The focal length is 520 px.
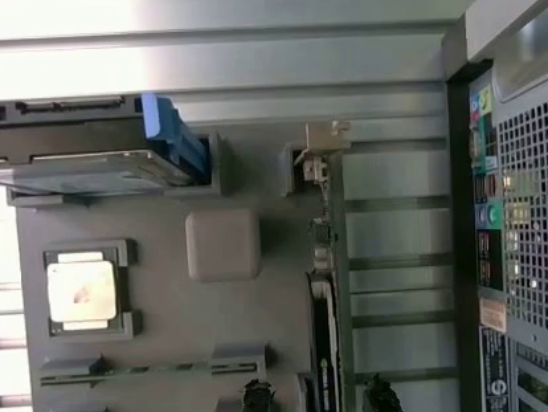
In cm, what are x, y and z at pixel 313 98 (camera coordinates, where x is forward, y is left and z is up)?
(36.1, -2.7, 7.3)

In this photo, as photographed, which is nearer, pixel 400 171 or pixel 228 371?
pixel 228 371

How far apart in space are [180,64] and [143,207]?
10.0 cm

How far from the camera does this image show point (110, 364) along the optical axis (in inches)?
13.63

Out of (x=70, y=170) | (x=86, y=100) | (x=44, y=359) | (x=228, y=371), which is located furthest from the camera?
(x=44, y=359)

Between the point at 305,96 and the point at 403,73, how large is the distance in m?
0.069

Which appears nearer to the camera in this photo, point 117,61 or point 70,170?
point 70,170

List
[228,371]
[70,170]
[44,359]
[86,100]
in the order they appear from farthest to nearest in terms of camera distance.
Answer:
1. [44,359]
2. [228,371]
3. [70,170]
4. [86,100]

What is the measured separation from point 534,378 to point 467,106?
173mm

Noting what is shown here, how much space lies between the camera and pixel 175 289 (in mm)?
348

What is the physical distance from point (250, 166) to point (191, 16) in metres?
0.110

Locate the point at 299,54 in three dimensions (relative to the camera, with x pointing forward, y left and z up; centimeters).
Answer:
(36.2, -1.8, 10.2)

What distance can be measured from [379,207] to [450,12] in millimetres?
141

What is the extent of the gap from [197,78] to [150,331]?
17.3cm

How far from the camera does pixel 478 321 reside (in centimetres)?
33.5

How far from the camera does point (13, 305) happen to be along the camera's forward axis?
357 mm

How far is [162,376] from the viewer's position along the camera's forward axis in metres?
0.326

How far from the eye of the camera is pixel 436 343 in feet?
1.153

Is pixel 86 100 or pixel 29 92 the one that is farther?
pixel 29 92

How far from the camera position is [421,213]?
35.6 centimetres

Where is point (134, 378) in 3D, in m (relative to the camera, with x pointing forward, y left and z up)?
(0.324, 0.088, -0.108)

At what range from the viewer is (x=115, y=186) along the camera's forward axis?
0.300m

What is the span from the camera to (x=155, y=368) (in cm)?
33.5
